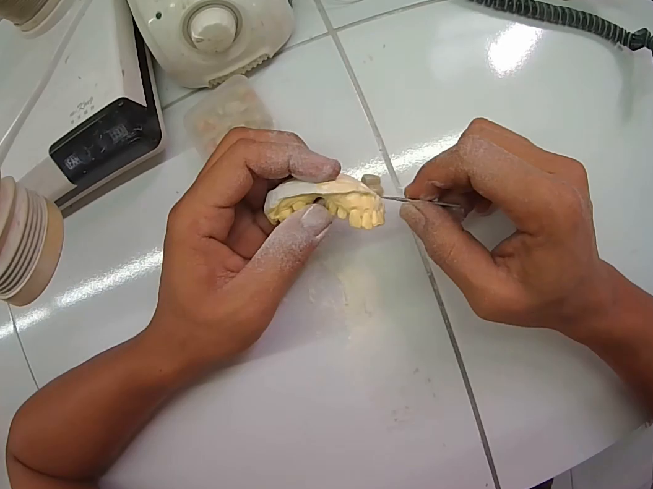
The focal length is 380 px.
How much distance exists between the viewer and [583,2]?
211 millimetres

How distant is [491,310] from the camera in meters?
0.175

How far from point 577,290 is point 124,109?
0.277 m

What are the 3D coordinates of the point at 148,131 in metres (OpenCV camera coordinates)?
(-0.117, -0.072, 0.221)

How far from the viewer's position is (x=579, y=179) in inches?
6.09

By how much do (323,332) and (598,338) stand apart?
0.585 ft

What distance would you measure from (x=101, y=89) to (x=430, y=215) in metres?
0.214

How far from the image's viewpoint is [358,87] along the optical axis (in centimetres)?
24.4

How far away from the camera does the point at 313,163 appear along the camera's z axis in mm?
182

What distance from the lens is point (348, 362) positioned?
252mm

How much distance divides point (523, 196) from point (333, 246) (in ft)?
0.434

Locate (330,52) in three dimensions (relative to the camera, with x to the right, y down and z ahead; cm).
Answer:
(0.1, -13.5, 24.5)

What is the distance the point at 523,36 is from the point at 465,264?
0.189 meters

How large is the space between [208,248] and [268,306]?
4.2 centimetres

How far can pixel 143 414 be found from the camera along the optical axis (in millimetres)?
248

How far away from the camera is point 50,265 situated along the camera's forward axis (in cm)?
15.3

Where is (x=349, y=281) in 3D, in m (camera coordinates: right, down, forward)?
(0.015, 0.025, 0.249)

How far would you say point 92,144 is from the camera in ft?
0.679
